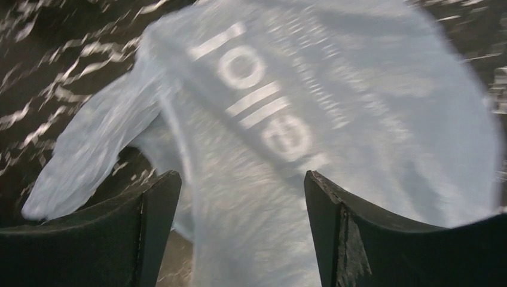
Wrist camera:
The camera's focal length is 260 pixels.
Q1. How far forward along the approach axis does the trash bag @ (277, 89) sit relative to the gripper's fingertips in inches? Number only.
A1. 4.2

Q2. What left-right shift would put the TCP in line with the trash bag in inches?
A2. right: 1.2

